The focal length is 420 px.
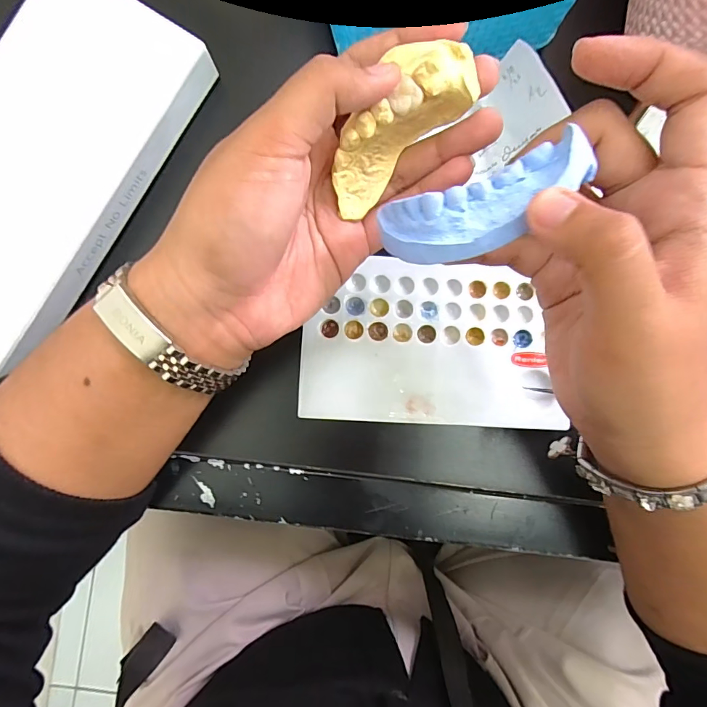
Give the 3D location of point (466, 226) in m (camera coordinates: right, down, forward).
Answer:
(0.037, -0.042, 0.140)

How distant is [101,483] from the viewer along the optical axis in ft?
0.598

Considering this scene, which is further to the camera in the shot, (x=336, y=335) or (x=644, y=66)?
(x=336, y=335)

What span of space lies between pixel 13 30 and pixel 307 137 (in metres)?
0.202

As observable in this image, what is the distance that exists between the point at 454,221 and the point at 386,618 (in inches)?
13.10

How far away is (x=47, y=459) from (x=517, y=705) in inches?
15.21

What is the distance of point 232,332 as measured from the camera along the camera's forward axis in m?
0.163

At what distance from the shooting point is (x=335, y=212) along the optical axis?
17.9 cm

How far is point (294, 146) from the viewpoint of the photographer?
0.141m

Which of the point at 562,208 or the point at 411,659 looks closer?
the point at 562,208

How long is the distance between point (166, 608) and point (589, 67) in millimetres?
438

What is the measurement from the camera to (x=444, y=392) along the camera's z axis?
24.1 cm

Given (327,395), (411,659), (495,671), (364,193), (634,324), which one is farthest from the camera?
(495,671)

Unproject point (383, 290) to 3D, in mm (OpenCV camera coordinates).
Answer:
(17, -36, 242)

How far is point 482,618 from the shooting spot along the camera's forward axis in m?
0.376

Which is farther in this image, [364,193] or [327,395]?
[327,395]

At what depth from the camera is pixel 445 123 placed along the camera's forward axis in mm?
169

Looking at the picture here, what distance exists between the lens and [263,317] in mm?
165

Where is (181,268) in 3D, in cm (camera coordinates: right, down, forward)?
(-6.0, -2.9, 14.6)

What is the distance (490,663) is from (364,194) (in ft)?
1.252

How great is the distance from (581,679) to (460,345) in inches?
12.65

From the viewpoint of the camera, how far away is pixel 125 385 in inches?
6.41

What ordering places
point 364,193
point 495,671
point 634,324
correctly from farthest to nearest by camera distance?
point 495,671, point 364,193, point 634,324
